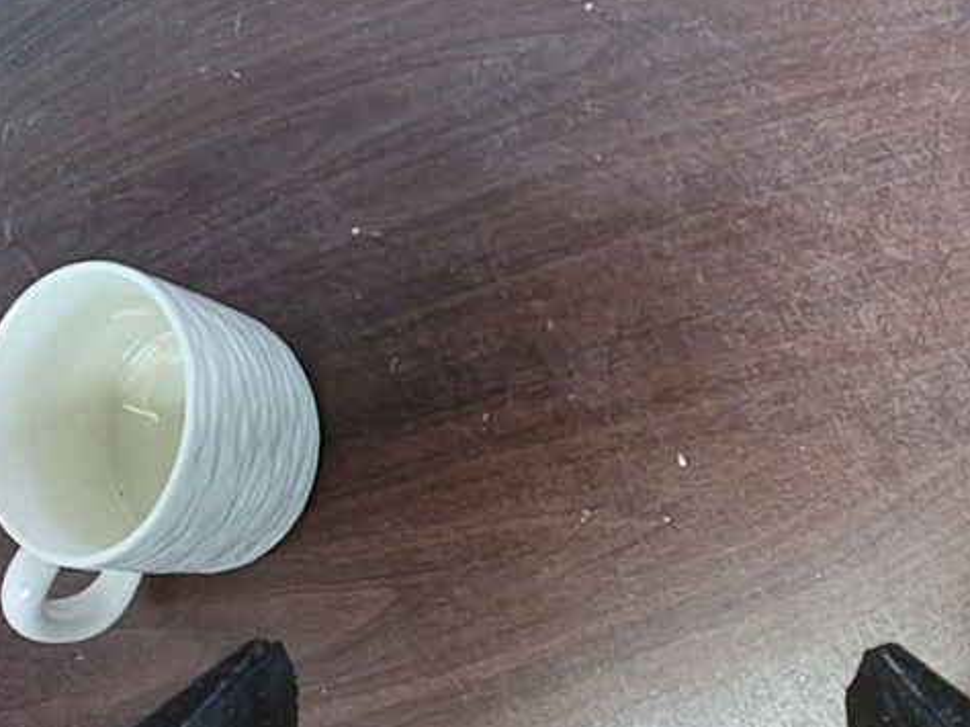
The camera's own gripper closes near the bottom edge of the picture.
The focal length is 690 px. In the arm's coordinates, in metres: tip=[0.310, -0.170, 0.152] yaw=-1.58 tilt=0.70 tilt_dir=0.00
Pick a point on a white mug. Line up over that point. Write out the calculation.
White mug: at (146, 433)
Spot straight below the gripper: (578, 599)
Error right in the picture: about -0.170 m
Error up in the picture: about 0.052 m
Picture right, in the arm's axes = (cos(yaw), sin(yaw)) = (cos(-1.58), sin(-1.58)) = (-0.009, -1.000)
Picture up, in the arm's axes = (-sin(yaw), cos(yaw)) = (1.000, -0.009)
Move = error right * picture right + error up * picture up = -0.170 * (-0.009, -1.000) + 0.052 * (1.000, -0.009) = (0.054, 0.170) m
Goal = tip + move = (0.310, -0.170) + (0.054, 0.170) = (0.364, 0.000) m
Distance to move = sqrt(0.054^2 + 0.170^2) = 0.178 m
Lined up already (within 0.02 m)? 0.178 >= 0.02, so no
